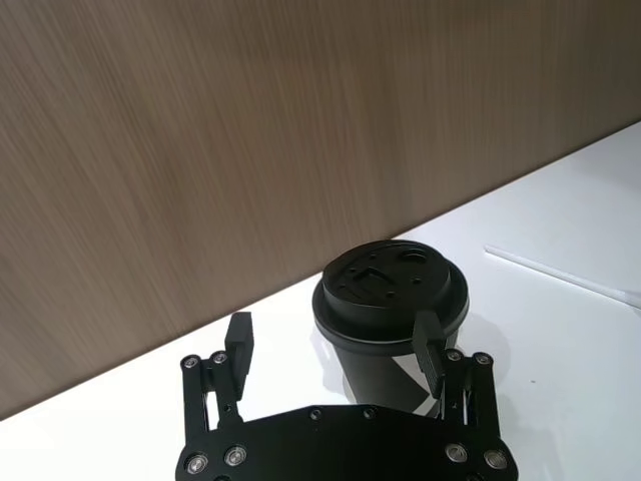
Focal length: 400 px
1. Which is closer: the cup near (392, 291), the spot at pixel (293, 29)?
The cup near (392, 291)
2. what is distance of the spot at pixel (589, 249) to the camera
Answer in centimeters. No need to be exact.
Approximately 37 cm
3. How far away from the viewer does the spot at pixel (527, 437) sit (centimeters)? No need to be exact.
Approximately 23 cm
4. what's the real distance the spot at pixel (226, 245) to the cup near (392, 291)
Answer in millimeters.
Approximately 211 mm
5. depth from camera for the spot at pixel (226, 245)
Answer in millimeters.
Approximately 371 mm
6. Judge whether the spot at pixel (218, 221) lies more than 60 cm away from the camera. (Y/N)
N
